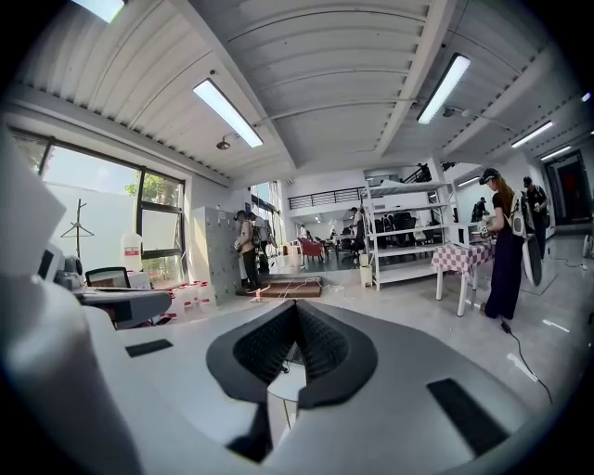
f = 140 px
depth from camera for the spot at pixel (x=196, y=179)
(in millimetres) About 2466 millimetres
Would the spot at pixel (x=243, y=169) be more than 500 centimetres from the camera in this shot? No
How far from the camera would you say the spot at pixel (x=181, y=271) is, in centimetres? About 236.5 centimetres
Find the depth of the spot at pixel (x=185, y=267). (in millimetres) About 2351 millimetres
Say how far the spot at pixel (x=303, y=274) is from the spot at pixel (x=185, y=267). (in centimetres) About 251.1 centimetres
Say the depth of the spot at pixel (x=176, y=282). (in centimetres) About 226.3 centimetres
